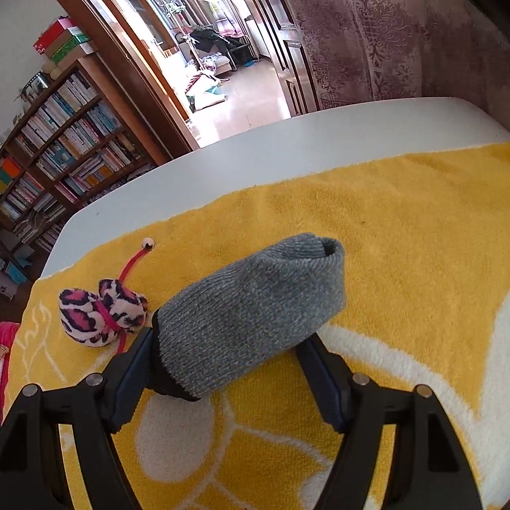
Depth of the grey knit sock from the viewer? 0.096m.
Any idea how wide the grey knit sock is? 0.045m.
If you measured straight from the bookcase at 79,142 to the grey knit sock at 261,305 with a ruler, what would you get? 1.600m.
